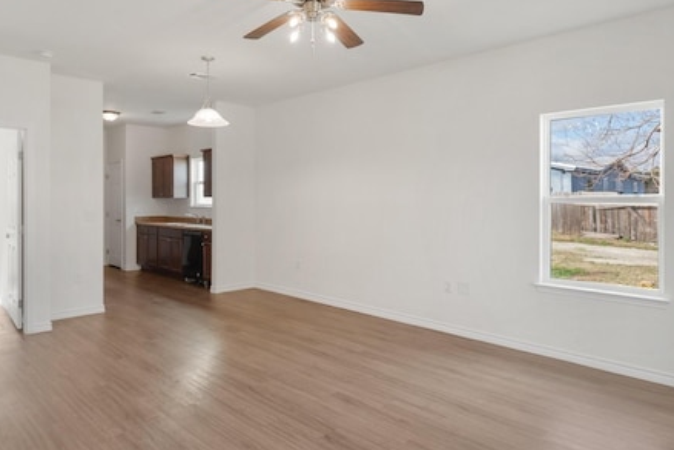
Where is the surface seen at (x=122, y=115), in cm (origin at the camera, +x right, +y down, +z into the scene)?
(-375, -190, 780)

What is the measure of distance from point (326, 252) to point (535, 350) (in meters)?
2.82

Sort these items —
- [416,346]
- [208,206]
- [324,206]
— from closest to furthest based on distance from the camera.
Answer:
[416,346] < [324,206] < [208,206]

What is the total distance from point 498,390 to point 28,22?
4.63 meters

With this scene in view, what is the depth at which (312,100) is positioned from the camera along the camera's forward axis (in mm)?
6374

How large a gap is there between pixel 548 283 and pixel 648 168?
123 cm

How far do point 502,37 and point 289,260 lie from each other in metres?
4.03

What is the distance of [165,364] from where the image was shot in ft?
12.6

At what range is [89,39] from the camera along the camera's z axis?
394 cm

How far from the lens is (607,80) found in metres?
3.91

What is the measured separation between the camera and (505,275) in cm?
455

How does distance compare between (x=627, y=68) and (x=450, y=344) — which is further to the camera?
(x=450, y=344)

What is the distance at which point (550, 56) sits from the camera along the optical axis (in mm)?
4208

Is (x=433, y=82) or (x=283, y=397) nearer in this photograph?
(x=283, y=397)

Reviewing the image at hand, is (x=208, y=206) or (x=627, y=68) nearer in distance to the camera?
(x=627, y=68)

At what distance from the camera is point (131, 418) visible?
288 centimetres

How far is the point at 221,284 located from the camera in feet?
22.7

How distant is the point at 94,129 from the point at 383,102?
3.49 meters

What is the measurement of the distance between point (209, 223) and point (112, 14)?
5051 millimetres

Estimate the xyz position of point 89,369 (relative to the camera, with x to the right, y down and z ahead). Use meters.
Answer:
(-2.02, 1.17, 3.68)

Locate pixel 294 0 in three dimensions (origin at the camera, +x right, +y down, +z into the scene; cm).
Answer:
(-26, -136, 276)

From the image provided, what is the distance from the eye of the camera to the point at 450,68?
191 inches

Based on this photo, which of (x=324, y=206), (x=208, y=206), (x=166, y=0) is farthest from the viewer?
(x=208, y=206)
